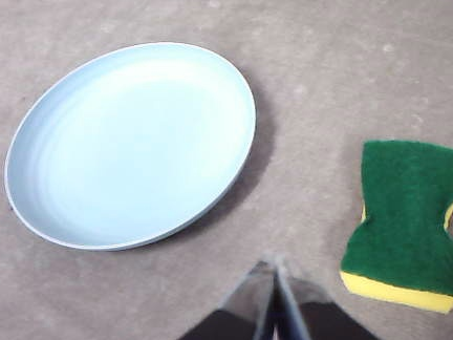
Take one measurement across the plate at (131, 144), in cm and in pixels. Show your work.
True span: about 19.5 cm
Edge pixels: (14, 210), (247, 86)
Span in the image = sqrt((247 - 14)^2 + (210 - 86)^2) = 264 px
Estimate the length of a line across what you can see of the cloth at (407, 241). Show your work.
True span: about 10.4 cm
Edge pixels: (396, 302), (426, 142)
Span in the image = sqrt((426 - 396)^2 + (302 - 142)^2) = 163 px
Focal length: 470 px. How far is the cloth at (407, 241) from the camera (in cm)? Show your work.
Distance = focal length * true span / span in the image = 470 * 10.4 / 163 = 30.0 cm
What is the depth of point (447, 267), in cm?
26.9
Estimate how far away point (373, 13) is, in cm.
44.0
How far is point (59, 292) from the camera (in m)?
0.333
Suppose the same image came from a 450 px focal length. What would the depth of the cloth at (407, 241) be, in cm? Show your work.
Distance = focal length * true span / span in the image = 450 * 10.4 / 163 = 28.7 cm
